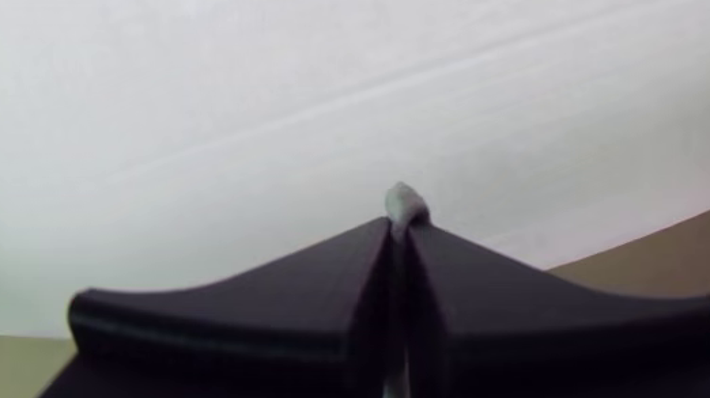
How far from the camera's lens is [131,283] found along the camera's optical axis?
55.9 centimetres

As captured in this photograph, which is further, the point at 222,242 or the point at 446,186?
the point at 222,242

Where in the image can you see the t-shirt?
[408,203]

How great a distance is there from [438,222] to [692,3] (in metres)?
0.333

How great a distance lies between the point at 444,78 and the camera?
38.7 centimetres

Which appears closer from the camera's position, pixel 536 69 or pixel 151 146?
pixel 536 69

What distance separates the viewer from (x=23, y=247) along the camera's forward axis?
0.567m

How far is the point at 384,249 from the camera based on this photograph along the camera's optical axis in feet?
0.284

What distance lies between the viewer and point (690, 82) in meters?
0.363

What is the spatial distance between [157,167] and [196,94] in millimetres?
101

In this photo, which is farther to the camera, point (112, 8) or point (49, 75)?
point (49, 75)

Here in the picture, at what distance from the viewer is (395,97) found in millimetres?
400

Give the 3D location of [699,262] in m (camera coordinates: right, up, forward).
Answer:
(0.315, -0.077, 0.349)

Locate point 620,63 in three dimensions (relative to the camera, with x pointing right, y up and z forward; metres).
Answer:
(0.242, 0.116, 0.363)

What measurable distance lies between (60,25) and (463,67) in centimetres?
40.9

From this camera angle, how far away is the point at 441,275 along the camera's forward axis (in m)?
0.066

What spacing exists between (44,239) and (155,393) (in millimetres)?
657

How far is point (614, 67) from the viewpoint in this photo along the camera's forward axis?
36.6 cm
